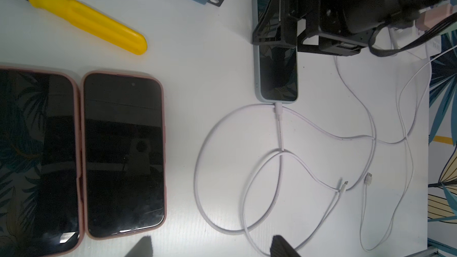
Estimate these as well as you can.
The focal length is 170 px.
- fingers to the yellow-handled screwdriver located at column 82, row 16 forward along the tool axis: 122 millimeters
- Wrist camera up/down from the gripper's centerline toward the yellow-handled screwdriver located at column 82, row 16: Up
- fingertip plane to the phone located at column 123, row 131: 96 millimeters
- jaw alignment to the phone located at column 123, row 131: 87 millimeters to the left, 22 millimeters up
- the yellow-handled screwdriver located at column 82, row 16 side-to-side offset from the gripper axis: 114 millimeters to the left
